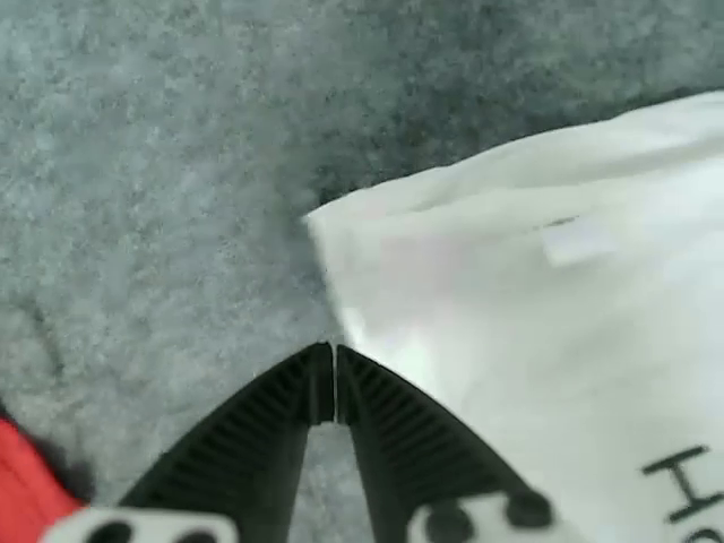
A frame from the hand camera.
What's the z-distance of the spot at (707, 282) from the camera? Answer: 5.7 inches
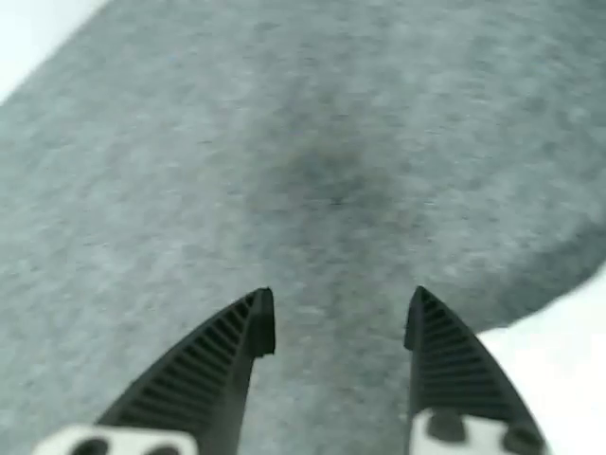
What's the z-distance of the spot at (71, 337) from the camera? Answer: 10.0 inches
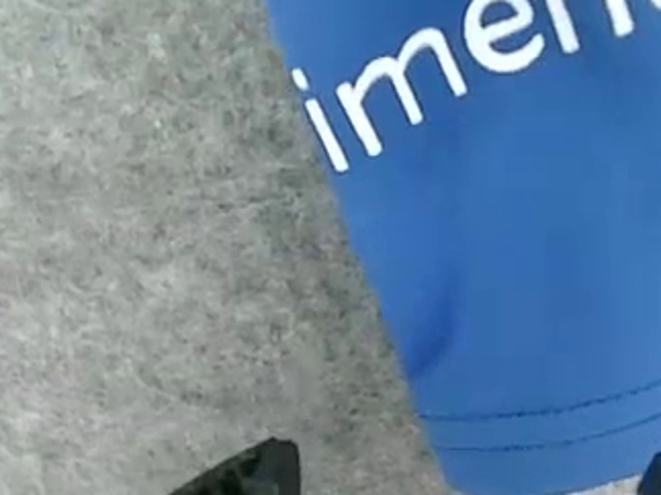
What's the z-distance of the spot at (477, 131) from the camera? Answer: 6.1 inches
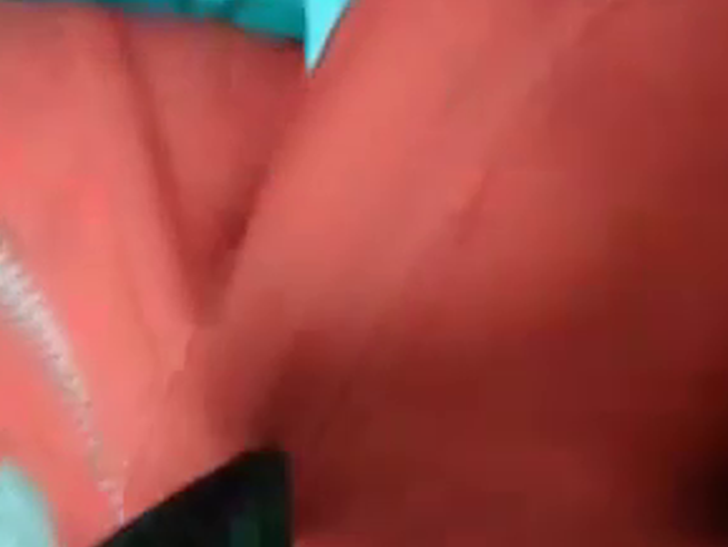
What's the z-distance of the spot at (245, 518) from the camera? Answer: 4.5 inches
